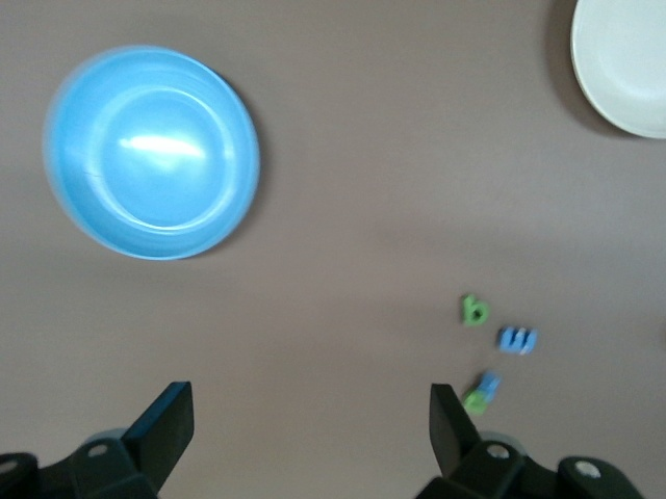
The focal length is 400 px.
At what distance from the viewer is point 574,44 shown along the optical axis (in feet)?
1.257

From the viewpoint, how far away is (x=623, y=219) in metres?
0.428

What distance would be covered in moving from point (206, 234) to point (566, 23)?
1.358 feet

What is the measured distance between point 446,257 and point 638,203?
0.212 m

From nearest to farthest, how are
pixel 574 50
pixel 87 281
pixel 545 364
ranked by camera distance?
pixel 574 50
pixel 87 281
pixel 545 364

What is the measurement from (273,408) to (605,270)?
0.398 metres

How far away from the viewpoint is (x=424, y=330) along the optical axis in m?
0.444

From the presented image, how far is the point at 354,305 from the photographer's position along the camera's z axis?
17.22 inches

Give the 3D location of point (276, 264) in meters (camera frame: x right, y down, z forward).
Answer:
(-0.063, 0.011, 0.428)

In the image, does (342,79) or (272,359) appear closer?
(342,79)

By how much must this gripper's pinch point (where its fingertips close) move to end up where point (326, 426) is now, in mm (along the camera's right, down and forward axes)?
(-1, 136, 297)

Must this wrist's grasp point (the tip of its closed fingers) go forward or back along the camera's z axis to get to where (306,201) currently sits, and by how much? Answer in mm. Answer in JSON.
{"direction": "forward", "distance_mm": 253}

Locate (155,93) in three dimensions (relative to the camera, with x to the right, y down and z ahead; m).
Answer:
(-0.175, -0.156, 0.388)

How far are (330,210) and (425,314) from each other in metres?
0.153

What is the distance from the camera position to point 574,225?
428mm

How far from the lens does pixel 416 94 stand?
402 mm

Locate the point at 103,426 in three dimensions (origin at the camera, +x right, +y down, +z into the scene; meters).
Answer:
(-0.265, 0.197, 0.455)

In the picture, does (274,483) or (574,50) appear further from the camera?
(274,483)

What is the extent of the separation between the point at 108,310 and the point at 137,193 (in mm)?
132

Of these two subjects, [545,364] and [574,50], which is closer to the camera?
[574,50]

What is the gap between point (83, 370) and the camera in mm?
443

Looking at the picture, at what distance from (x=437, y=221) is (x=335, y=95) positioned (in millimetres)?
166

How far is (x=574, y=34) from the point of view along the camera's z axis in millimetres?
382

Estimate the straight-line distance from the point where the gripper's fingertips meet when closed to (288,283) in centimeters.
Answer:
27.2

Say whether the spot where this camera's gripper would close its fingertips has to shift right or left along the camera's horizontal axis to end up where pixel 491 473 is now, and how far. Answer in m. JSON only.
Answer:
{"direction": "right", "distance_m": 0.047}

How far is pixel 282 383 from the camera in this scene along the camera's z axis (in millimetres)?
451

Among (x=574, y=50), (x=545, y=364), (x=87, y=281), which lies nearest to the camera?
(x=574, y=50)
